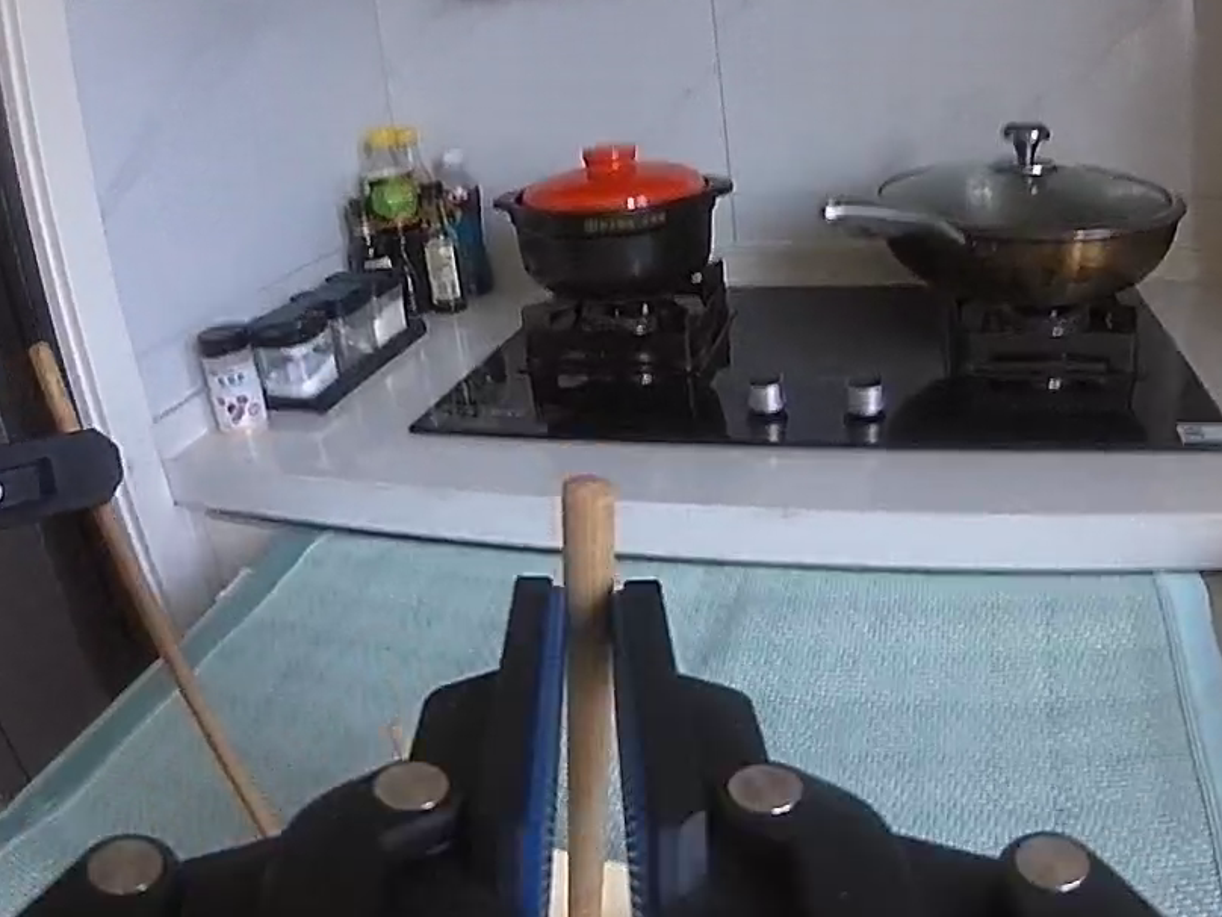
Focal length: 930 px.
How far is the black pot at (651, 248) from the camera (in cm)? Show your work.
Physical size ≈ 19.9 cm
Edge pixels: (519, 248), (711, 233)
Size in pixels = √((711 - 519)² + (248 - 233)²) = 193 px
Depth = focal length · physical size / size in pixels = 930 · 19.9 / 193 = 95.9 cm
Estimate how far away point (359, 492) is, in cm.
80.7
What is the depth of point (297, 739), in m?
0.58
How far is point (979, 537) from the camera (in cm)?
63.0
